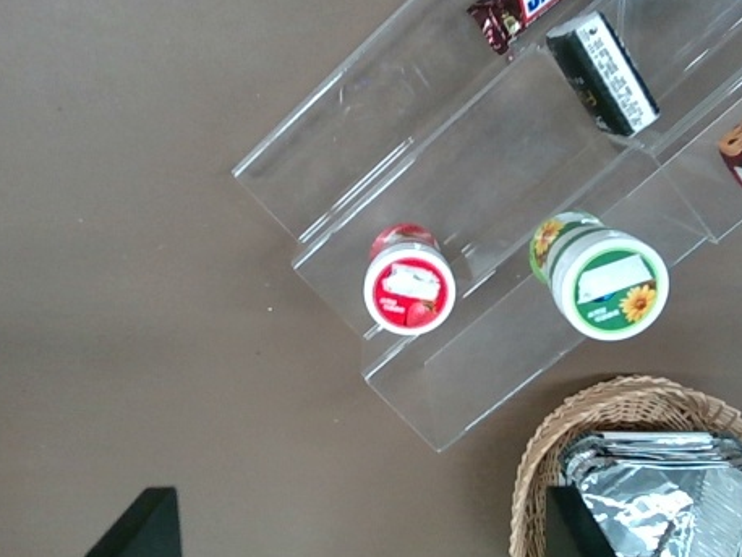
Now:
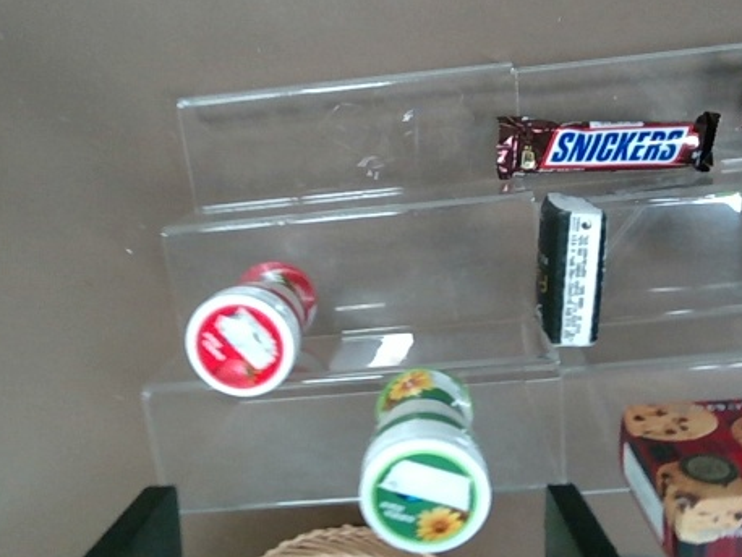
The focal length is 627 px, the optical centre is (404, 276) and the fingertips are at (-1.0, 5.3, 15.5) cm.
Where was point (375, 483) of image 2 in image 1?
[574, 304]
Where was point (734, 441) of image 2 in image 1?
out of view
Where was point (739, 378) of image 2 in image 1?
out of view
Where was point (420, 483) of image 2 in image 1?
[605, 281]
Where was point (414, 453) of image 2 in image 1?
[586, 264]
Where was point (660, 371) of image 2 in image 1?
[723, 99]
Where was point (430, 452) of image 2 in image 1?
[595, 256]
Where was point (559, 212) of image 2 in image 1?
[566, 37]
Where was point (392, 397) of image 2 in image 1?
[540, 253]
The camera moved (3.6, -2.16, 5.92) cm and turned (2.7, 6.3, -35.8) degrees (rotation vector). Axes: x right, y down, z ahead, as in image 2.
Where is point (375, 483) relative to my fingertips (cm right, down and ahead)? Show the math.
Match in image 1: (574, 304)
Lens distortion: small
Corrected for the turn = (574, 304) rotated by (-2.7, -6.3, 35.8) degrees = (451, 403)
Disparity in y = 403 - 483 = -80 px
Pixels from centre = 403 - 276 = 127 px
Depth = (focal length × move down - pixels from centre × move ahead) / disparity = (627 × (-2.16) - 127 × 5.92) / (-80) = (-1354.32 - 751.84) / (-80) = -2106.16 / (-80) = 26.3 cm
Right of the camera = (x - centre x) × depth / focal length = (375 - 404) × 26.3 / 627 = -1.2 cm
Down from the camera = (y - centre y) × depth / focal length = (483 - 276) × 26.3 / 627 = 8.7 cm
Offset = (right, down, depth) - fingertips = (-1.2, 8.7, 26.3) - (-1.0, 5.3, 15.5) = (-0.2, 3.4, 10.8) cm
If I closed now, would that point be between the fingertips? no
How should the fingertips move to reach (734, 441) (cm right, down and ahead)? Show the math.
Match in image 1: out of view, so can't triangulate
Estimated depth ≈ 29.2 cm
Right of the camera ≈ 15.6 cm
Down from the camera ≈ 7.8 cm
Offset = (right, down, depth) - fingertips = (15.6, 7.8, 29.2) - (-1.0, 5.3, 15.5) = (16.6, 2.5, 13.7) cm
If I closed now, would that point be between the fingertips? no
